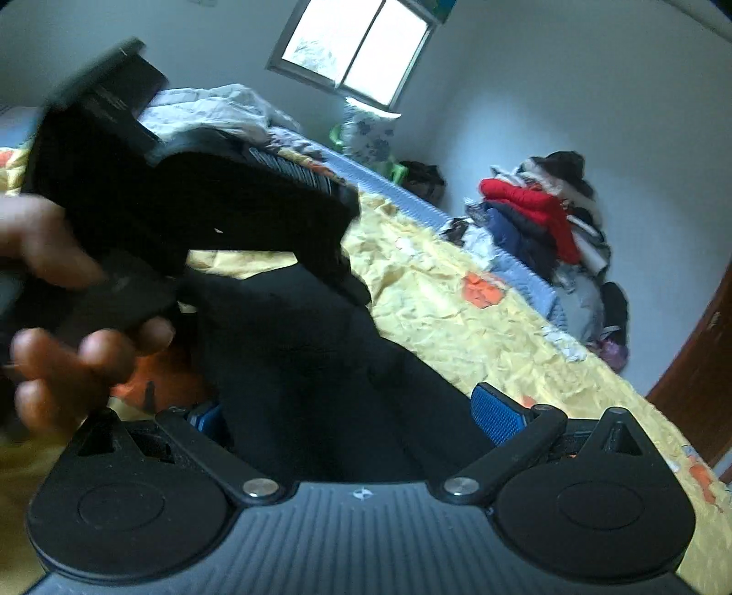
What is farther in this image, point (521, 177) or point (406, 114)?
point (406, 114)

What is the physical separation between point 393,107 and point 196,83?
1.551m

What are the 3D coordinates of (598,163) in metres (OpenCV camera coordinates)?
(1.682, -1.023, 1.876)

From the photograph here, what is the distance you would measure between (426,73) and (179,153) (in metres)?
3.017

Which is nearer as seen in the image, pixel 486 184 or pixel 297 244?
pixel 297 244

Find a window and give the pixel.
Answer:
(357, 51)

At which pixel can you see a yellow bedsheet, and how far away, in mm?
(458, 321), 426 mm

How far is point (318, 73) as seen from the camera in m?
1.909

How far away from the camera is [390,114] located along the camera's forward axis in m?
2.165

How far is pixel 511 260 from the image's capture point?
0.989 metres

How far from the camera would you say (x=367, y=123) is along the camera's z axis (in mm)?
2094

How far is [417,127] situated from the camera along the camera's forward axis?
2.668 meters

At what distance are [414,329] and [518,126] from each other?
268.1 cm

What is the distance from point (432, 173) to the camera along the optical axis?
9.049ft

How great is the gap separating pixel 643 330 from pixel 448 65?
8.658ft

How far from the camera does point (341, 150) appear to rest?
6.860 feet

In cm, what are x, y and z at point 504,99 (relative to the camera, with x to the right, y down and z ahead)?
(118.0, -173.2, 230.7)

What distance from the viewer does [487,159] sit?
2497 mm

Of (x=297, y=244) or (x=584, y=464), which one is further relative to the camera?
(x=297, y=244)
